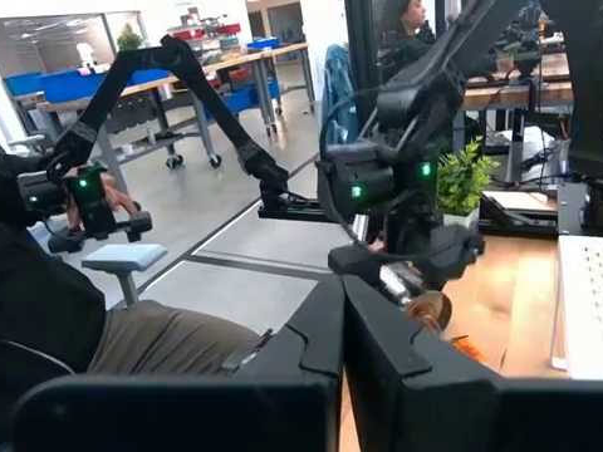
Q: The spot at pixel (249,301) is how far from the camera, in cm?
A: 205.6 cm
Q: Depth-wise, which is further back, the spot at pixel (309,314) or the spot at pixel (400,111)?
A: the spot at pixel (400,111)
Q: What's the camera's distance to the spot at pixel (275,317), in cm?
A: 191.2 cm
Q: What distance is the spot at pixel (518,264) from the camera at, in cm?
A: 59.7 cm
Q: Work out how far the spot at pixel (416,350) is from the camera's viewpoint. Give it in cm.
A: 6.6 cm
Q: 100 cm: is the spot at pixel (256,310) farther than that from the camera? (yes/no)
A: yes
